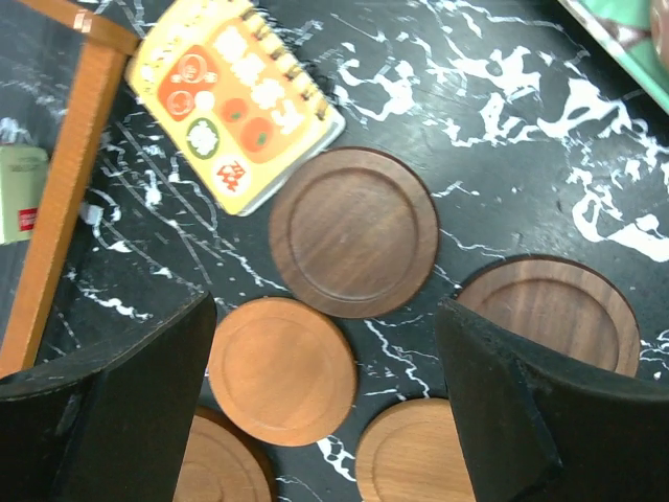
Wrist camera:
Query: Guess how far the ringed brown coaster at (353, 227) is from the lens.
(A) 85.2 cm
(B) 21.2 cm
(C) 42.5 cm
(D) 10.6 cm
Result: B
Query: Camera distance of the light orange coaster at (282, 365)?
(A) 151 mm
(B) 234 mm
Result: B
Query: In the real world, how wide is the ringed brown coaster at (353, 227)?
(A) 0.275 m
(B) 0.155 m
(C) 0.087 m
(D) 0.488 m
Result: C
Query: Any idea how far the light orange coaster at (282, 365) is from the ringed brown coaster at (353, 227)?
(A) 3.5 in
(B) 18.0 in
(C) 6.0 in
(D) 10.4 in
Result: A
